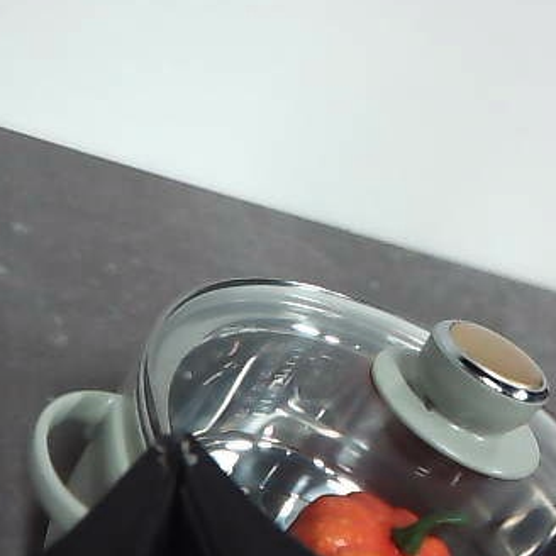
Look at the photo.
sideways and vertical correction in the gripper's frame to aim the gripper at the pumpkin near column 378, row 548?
Right by 8.3 centimeters, down by 13.2 centimeters
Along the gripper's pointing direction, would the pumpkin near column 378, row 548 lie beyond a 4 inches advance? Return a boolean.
True
